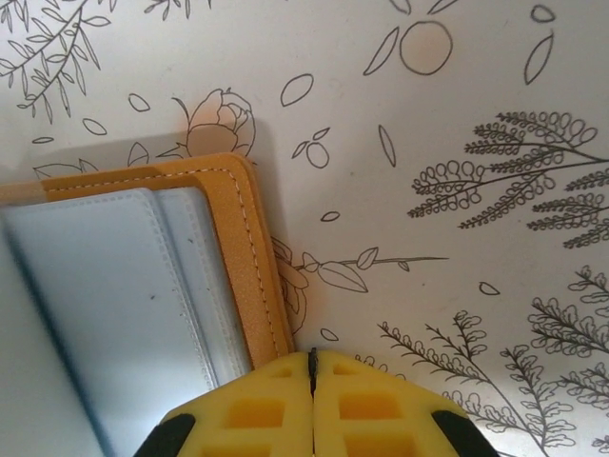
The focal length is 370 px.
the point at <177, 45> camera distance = 81 mm
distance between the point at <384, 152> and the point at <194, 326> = 59 mm
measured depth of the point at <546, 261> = 71 mm
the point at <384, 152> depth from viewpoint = 75 mm
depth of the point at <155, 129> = 89 mm
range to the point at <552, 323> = 74 mm
